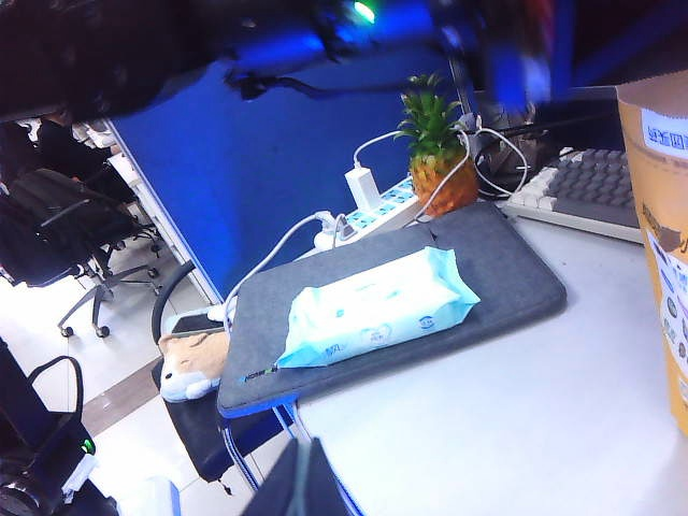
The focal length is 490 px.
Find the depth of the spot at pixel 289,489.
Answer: 8.4 centimetres
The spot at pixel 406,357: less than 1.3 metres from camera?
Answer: Yes
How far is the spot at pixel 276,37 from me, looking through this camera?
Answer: 19.3 centimetres
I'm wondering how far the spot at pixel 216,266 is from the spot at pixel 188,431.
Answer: 45.8 centimetres
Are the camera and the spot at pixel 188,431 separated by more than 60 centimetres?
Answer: Yes
